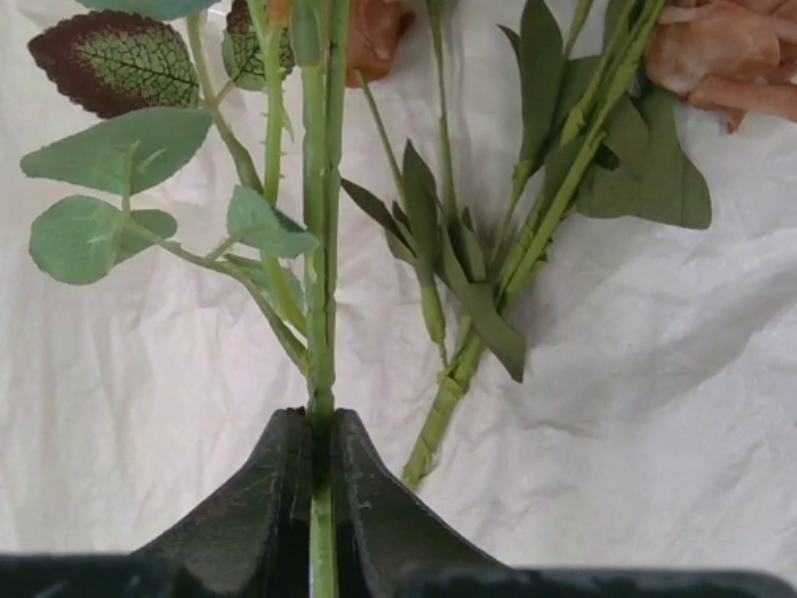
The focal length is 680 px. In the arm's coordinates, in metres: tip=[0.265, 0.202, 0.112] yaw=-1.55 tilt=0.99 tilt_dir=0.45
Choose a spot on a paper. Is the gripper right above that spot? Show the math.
Paper: pixel (748, 422)
Spot straight below the gripper: (470, 390)
Offset right in the image ≈ 0.079 m
Offset up in the image ≈ -0.006 m
Image right, in the arm's axes = (cos(yaw), sin(yaw)) = (cos(-1.55), sin(-1.55)) = (0.021, -1.000)
Image up, in the arm's axes = (-sin(yaw), cos(yaw)) = (1.000, 0.021)
Move = offset right × image right + offset up × image up = 0.079 × (0.021, -1.000) + (-0.006) × (1.000, 0.021) = (-0.004, -0.079) m
Goal = tip + move = (0.265, 0.202) + (-0.004, -0.079) = (0.261, 0.123) m
Distance to move = √((-0.004)² + (-0.079)²) = 0.079 m
Lined up (within 0.02 m)? 0.079 ≥ 0.02, so no
